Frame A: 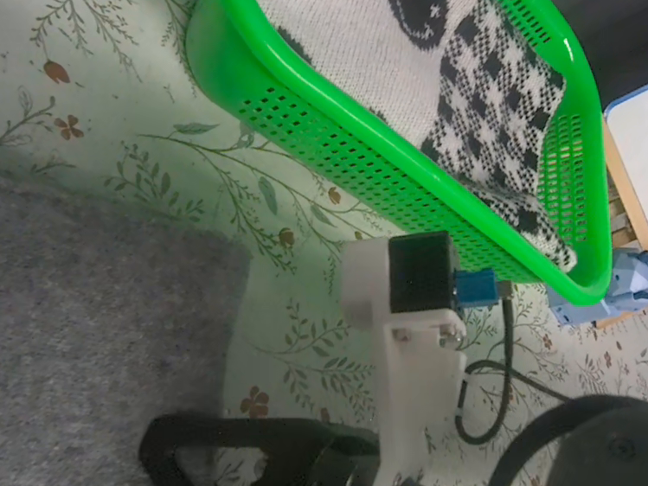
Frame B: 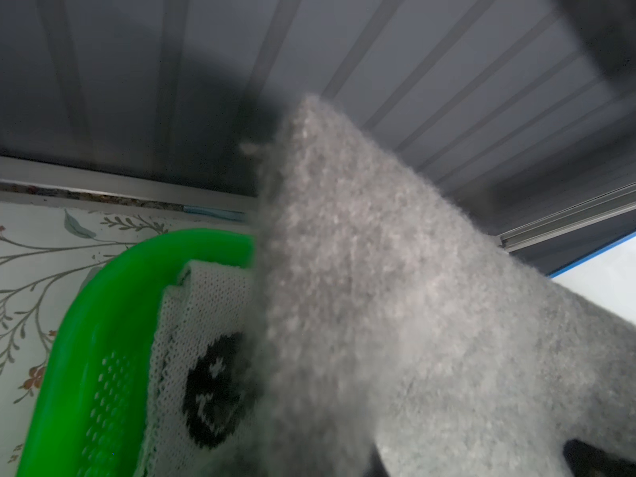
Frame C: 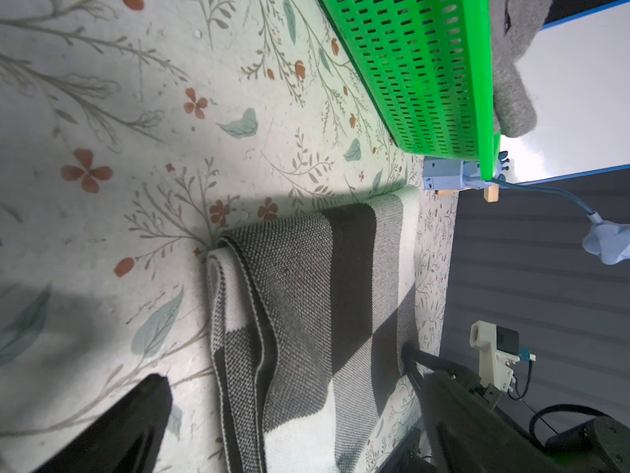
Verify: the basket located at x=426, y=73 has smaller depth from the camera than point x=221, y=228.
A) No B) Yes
A
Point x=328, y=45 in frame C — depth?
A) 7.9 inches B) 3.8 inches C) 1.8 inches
A
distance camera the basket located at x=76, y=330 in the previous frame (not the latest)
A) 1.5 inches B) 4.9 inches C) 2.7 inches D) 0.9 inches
B
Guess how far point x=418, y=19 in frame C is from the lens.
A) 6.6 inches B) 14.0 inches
A
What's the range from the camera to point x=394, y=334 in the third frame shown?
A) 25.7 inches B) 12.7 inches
B
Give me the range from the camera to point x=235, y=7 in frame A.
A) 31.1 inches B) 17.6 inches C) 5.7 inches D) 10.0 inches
D
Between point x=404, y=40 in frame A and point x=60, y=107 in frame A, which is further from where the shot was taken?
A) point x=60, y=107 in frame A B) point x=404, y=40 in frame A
B
